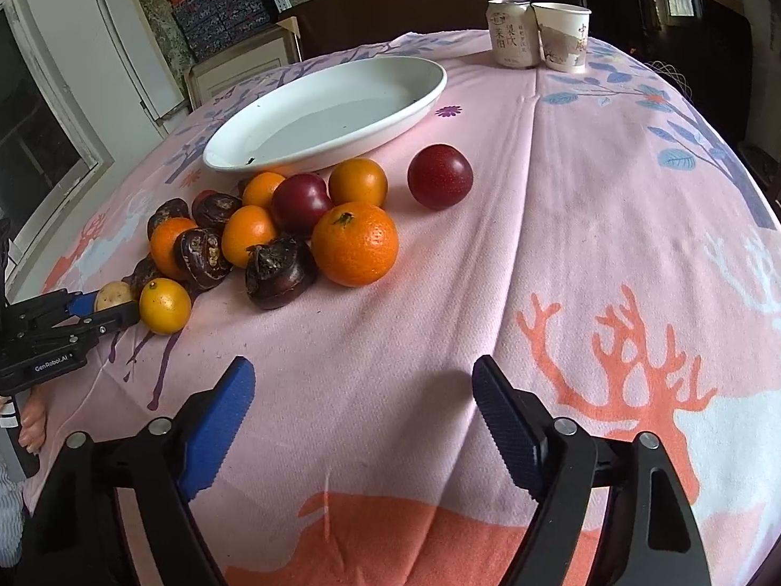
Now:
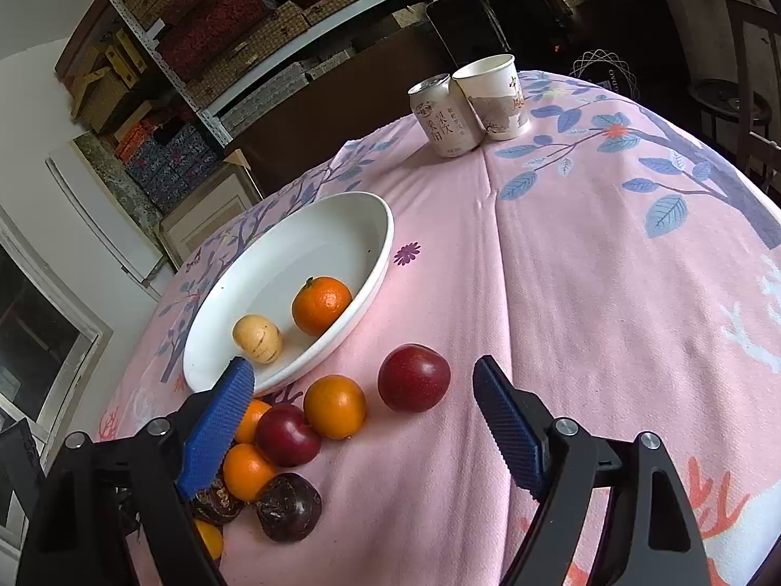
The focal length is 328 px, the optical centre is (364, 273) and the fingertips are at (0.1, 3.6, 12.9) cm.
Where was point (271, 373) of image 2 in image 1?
[298, 151]
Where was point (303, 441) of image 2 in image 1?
[320, 208]
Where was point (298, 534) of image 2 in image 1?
[284, 292]
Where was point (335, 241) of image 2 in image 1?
[381, 90]
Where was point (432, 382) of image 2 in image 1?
[458, 177]
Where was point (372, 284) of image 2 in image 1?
[414, 110]
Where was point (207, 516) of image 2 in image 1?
[189, 273]
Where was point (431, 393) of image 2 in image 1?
[454, 189]
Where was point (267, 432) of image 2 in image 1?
[285, 193]
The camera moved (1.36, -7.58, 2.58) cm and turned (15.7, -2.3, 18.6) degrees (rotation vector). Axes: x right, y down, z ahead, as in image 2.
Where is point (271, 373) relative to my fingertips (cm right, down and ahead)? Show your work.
Same point in image 1: (298, 151)
Lens distortion: too large to triangulate
Depth by eye ≈ 25.2 cm
Right of the camera ≈ -7.6 cm
Down from the camera ≈ 8.2 cm
From the fingertips = (right, down, depth) − fingertips = (-7.6, 8.2, 25.2) − (0.1, 3.6, 12.9) = (-7.7, 4.6, 12.3) cm
Between the fingers? no
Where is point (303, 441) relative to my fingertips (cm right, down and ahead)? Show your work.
Same point in image 1: (320, 208)
Lens distortion: too large to triangulate
Depth by eye ≈ 16.9 cm
Right of the camera ≈ -3.5 cm
Down from the camera ≈ 9.7 cm
From the fingertips = (right, down, depth) − fingertips = (-3.5, 9.7, 16.9) − (0.1, 3.6, 12.9) = (-3.6, 6.1, 4.0) cm
Between the fingers? no
